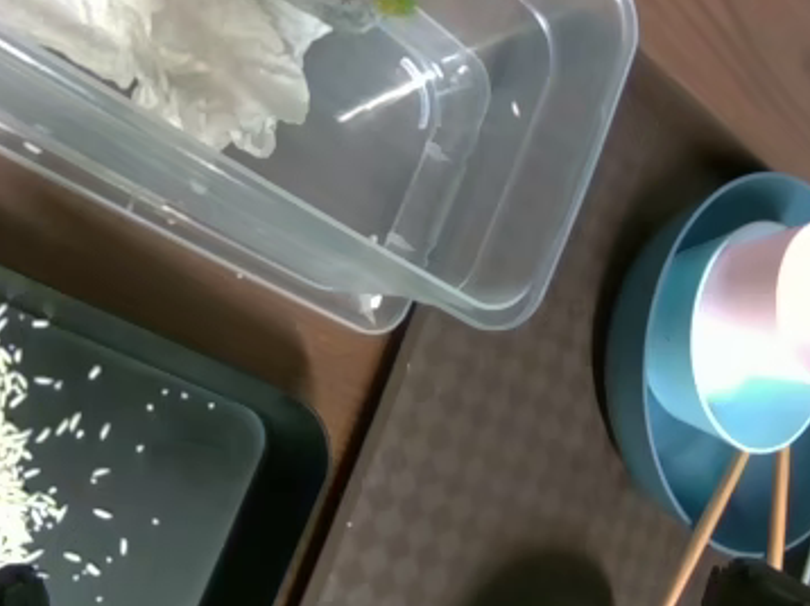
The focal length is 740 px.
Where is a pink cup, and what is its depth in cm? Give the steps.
Location: (788, 301)
Opposite edges: (780, 376), (803, 227)
Size in pixels = √((803 - 780)² + (376 - 227)²) = 151 px
Real size ≈ 6.8 cm
Depth = focal length · real size / size in pixels = 740 · 6.8 / 151 = 33.3 cm
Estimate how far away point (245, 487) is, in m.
0.296
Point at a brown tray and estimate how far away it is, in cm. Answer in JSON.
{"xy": [496, 521], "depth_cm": 35.9}
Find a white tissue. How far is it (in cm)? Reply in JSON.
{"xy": [184, 32], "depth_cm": 24.2}
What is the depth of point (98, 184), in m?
0.265
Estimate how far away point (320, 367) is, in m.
0.311
